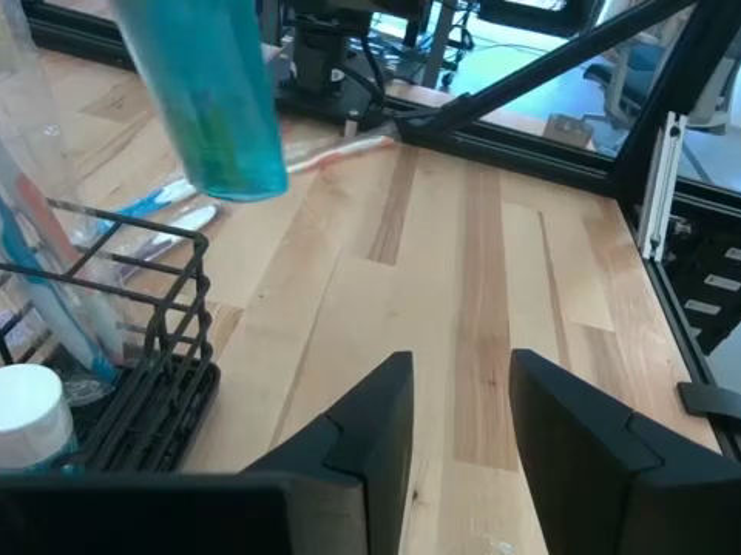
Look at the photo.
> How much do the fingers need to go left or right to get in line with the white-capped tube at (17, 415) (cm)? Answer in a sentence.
The TCP must translate sideways to align with the white-capped tube at (17, 415), by 12.2 centimeters to the left.
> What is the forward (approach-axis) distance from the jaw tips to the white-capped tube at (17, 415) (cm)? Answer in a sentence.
The approach-axis offset between the TCP and the white-capped tube at (17, 415) is 2.0 centimeters.
